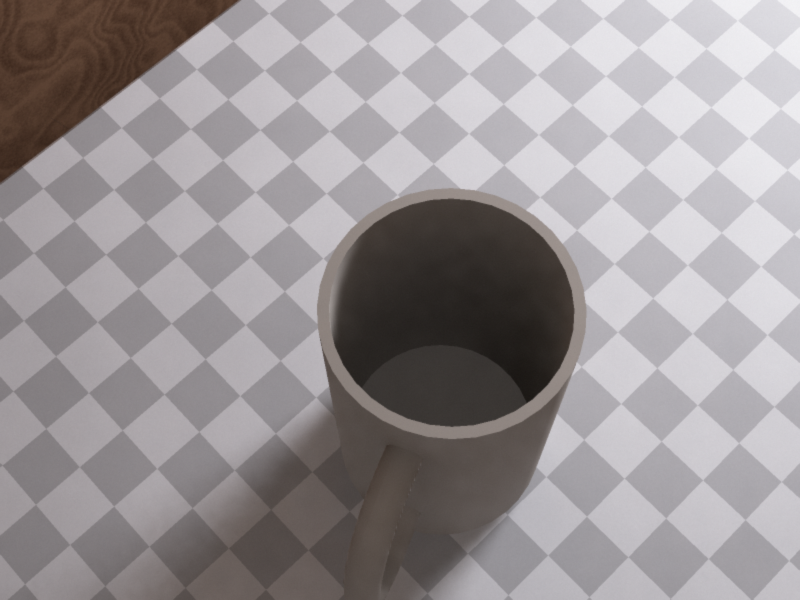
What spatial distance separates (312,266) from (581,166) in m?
0.104

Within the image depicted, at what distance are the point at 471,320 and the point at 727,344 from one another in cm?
9.4

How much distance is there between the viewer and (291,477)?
1.326ft

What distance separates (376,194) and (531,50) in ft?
0.276

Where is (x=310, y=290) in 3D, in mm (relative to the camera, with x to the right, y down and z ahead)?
(-31, -3, 429)

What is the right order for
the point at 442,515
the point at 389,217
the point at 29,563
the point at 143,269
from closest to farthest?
the point at 389,217 → the point at 442,515 → the point at 29,563 → the point at 143,269

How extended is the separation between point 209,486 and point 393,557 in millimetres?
75

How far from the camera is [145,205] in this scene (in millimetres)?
442

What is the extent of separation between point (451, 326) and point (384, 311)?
1.39 inches

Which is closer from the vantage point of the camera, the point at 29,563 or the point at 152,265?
the point at 29,563

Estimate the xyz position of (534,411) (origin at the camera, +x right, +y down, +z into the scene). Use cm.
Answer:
(3.2, 2.7, 29.4)

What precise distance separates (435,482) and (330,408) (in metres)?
0.088

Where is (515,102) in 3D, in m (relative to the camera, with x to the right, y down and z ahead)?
(0.043, -0.073, 0.457)

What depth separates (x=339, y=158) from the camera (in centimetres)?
44.9

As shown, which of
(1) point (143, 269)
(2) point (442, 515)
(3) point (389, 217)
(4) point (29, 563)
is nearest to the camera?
(3) point (389, 217)

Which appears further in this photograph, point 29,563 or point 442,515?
point 29,563

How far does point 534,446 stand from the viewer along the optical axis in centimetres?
33.5

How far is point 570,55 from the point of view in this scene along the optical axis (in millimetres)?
465

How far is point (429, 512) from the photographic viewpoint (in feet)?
1.207

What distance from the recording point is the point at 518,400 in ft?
1.343

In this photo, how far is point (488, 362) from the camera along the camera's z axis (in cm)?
41.4

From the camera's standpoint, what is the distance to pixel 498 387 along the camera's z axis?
41.1 cm
